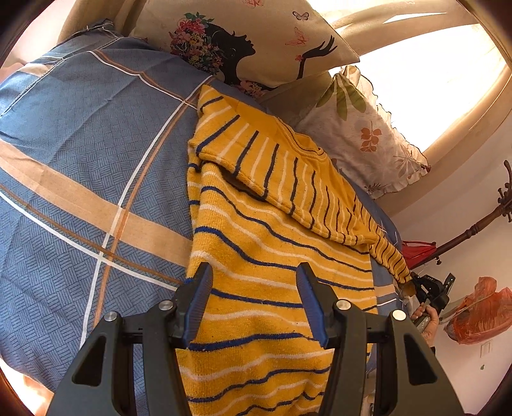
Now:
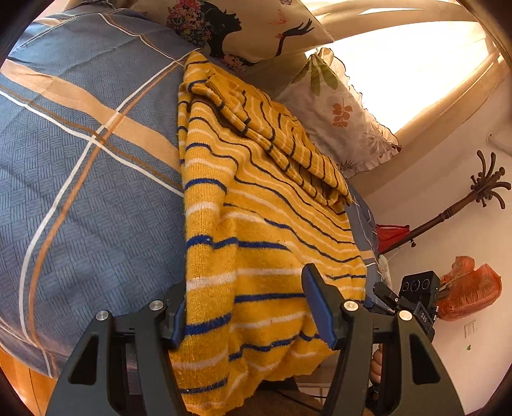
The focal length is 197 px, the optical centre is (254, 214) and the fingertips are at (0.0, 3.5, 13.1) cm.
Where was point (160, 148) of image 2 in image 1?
[171, 247]
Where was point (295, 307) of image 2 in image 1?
[299, 377]
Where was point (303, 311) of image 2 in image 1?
[305, 379]
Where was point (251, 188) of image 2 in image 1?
[269, 271]
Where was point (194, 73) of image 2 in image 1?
[203, 125]
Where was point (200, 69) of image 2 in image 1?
[211, 116]
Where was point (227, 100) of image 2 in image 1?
[241, 164]
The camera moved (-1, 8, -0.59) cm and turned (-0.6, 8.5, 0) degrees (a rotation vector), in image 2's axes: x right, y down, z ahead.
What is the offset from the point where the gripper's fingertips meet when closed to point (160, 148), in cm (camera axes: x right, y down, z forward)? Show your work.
In image 1: (171, 247)
Lens distortion: too large to triangulate
Depth ≈ 14.2 cm
Right of the camera ≈ -7.7 cm
Down from the camera ≈ -5.5 cm
From the fingertips = (right, down, depth) − fingertips = (-7.7, -5.5, 14.2) − (0.0, 3.5, 13.1) = (-7.7, -9.0, 1.1) cm
Between the fingers? no
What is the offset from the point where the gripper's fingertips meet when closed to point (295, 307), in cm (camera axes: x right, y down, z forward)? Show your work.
In image 1: (299, 377)
Lens distortion: too large to triangulate
Depth ≈ 14.7 cm
Right of the camera ≈ 3.4 cm
Down from the camera ≈ 7.6 cm
From the fingertips = (right, down, depth) − fingertips = (3.4, 7.6, 14.7) − (0.0, 3.5, 13.1) = (3.4, 4.1, 1.6) cm
Between the fingers? no
